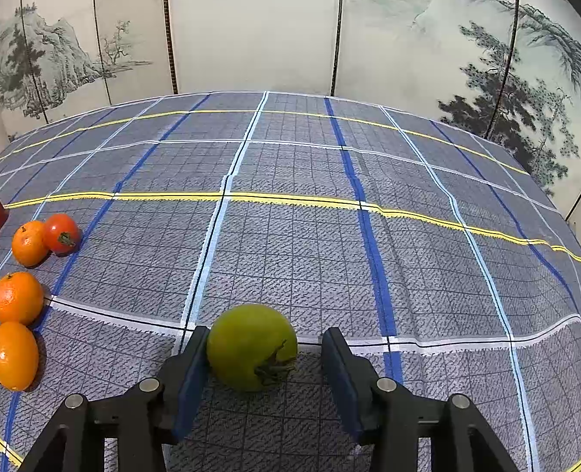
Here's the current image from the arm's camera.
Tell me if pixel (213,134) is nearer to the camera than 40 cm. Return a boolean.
true
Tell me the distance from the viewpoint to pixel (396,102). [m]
It's roughly 0.68 m from the lens.
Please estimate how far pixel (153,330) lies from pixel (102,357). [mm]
roughly 34 mm
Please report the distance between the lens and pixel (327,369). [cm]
The camera is 10 cm from pixel (327,369).
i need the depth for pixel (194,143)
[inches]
The depth is 11 in.
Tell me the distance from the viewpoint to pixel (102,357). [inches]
4 in.
